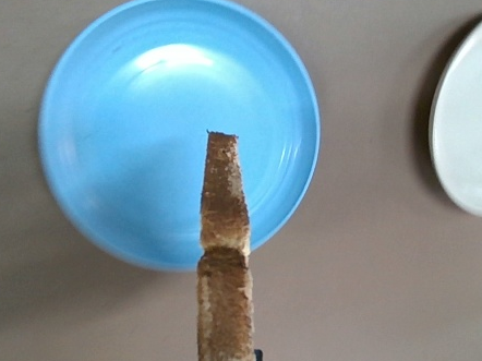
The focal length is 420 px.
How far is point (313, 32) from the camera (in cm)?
33.0
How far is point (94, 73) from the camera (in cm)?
27.9
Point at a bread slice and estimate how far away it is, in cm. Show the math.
Position in the image: (221, 320)
Opposite edges: (197, 299), (252, 298)
Apparent size = √((252 − 197)² + (299 − 298)²) = 55 px
Actual size ≈ 1.5 cm
Depth = focal length × actual size ÷ apparent size = 420 × 1.5 ÷ 55 = 11.5 cm
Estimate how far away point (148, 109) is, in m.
0.299
